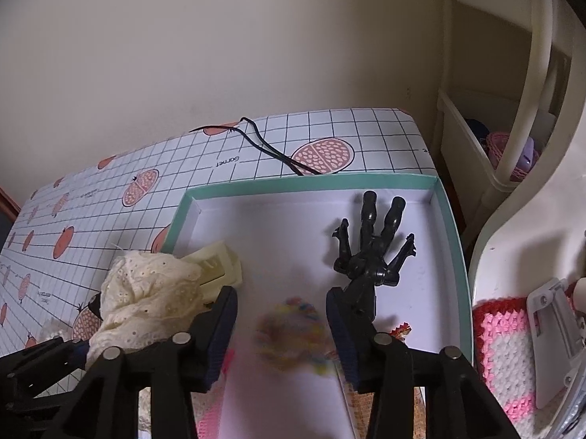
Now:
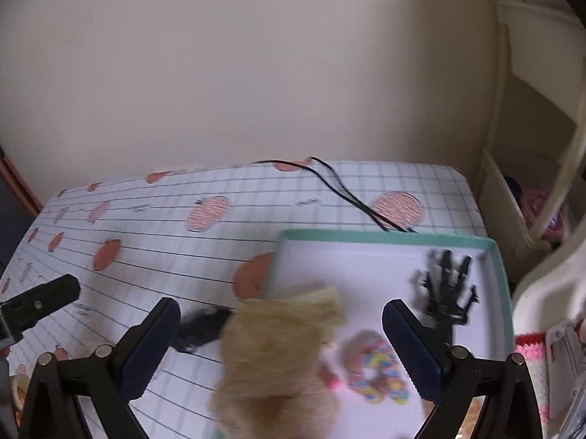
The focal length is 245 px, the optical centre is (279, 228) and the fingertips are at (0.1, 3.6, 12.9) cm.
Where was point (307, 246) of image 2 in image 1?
[215, 204]
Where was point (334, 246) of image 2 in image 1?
[240, 200]
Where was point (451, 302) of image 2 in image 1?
[375, 255]
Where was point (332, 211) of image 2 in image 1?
[250, 167]
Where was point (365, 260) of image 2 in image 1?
[275, 212]
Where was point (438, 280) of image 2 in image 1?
[358, 229]
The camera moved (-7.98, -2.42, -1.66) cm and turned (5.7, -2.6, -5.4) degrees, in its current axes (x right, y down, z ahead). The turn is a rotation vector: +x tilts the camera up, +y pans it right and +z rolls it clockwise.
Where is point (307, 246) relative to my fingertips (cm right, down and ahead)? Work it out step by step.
Match in image 1: (215, 204)
Lens distortion: small
With the camera's turn undone = (215, 204) rotated by (-5.7, 2.6, 5.4) degrees = (228, 223)
Disparity in x = 228 - 307 = -79 px
Pixels from centre = 228 - 279 = -51 px
Depth = (focal length * move right - pixels from centre * move ahead) / disparity = (245 * (-7.98) - (-51) * (-1.66)) / (-79) = (-1955.1 - 84.66) / (-79) = -2039.76 / (-79) = 25.8 cm
Right of the camera = (x - centre x) * depth / focal length = (307 - 279) * 25.8 / 245 = 2.9 cm
Down from the camera = (y - centre y) * depth / focal length = (246 - 228) * 25.8 / 245 = 1.9 cm
Offset = (right, down, depth) - fingertips = (2.9, 1.9, 25.8) - (0.1, 3.6, 12.9) = (2.8, -1.7, 12.9) cm
Between the fingers? no
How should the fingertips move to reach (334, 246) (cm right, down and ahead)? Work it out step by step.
Match in image 1: (240, 200)
Lens distortion: small
With the camera's turn undone = (240, 200) rotated by (-5.7, 2.6, 5.4) degrees = (253, 222)
Disparity in x = 253 - 334 = -81 px
Pixels from centre = 253 - 279 = -26 px
Depth = (focal length * move right - pixels from centre * move ahead) / disparity = (245 * (-7.98) - (-26) * (-1.66)) / (-81) = (-1955.1 - 43.16) / (-81) = -1998.26 / (-81) = 24.7 cm
Right of the camera = (x - centre x) * depth / focal length = (334 - 279) * 24.7 / 245 = 5.5 cm
Down from the camera = (y - centre y) * depth / focal length = (246 - 228) * 24.7 / 245 = 1.8 cm
Offset = (right, down, depth) - fingertips = (5.5, 1.8, 24.7) - (0.1, 3.6, 12.9) = (5.4, -1.8, 11.8) cm
Between the fingers? no
